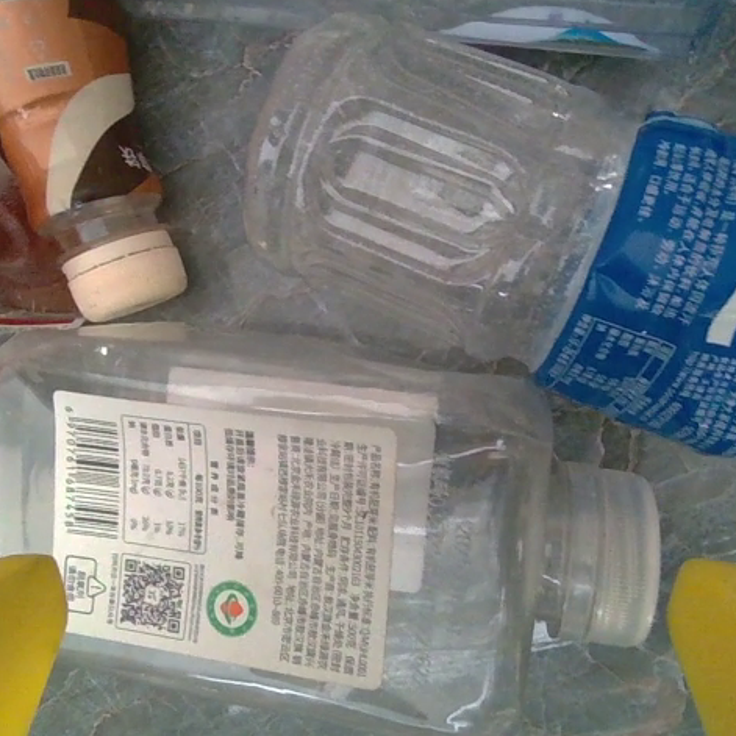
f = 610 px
Question: Which is the narrower of the two in the real world, the white label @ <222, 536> or the cream cap @ <125, 275>?
Answer: cream cap

Question: Direction in the image for moving the white label to the cream cap @ <125, 275>? Answer up or down.
Answer: up

Question: Would the white label need to be nudged right or left to be horizontally centred in the image?
Answer: right

Question: Which way does the cream cap @ <125, 275> need to move, left or right, to be horizontally centred in the photo?
Answer: right

